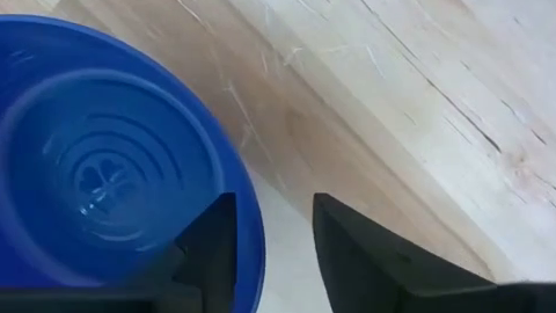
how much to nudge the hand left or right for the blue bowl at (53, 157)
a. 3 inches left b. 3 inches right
a
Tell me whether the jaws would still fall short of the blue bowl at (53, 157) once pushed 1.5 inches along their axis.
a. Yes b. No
b
